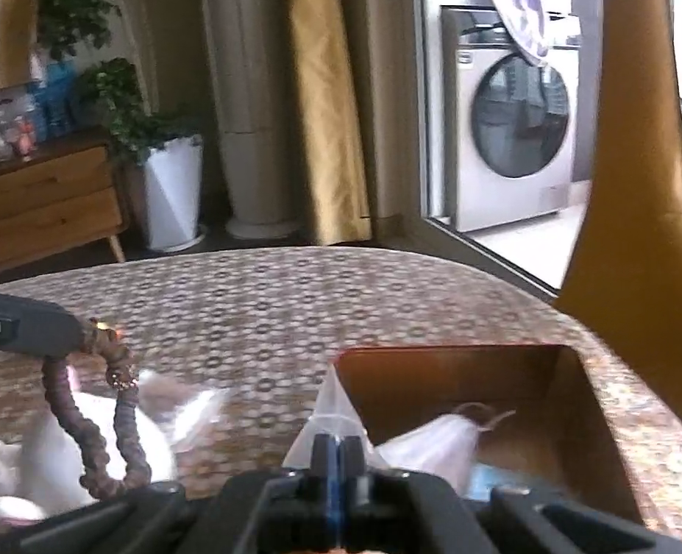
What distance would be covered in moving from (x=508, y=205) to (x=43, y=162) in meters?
1.634

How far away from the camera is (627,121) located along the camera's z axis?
66.7 centimetres

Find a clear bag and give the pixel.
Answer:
(325, 417)

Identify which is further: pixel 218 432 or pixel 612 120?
pixel 612 120

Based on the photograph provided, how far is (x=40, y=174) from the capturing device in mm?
1551

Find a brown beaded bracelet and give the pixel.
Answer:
[108,406]

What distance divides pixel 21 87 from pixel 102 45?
0.332m

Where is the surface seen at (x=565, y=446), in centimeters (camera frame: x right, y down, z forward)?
(16.0, 11.9, 35.2)

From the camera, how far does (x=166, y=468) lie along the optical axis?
0.321 m

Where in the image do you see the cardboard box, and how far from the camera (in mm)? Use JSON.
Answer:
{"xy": [579, 380], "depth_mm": 348}

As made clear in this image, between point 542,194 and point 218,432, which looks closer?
point 218,432

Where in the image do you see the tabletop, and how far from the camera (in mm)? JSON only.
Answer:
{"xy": [240, 303], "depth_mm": 582}

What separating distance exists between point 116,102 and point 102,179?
275mm

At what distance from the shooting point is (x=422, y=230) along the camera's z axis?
1.717 m

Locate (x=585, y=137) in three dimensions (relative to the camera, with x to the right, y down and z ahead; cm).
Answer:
(102.1, -60.0, 207.9)

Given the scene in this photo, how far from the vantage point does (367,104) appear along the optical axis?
164.1cm

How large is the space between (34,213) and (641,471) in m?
1.785

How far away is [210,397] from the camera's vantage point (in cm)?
41.8

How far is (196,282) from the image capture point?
24.94 inches

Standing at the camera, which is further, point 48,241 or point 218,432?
point 48,241

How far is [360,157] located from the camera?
1.722m
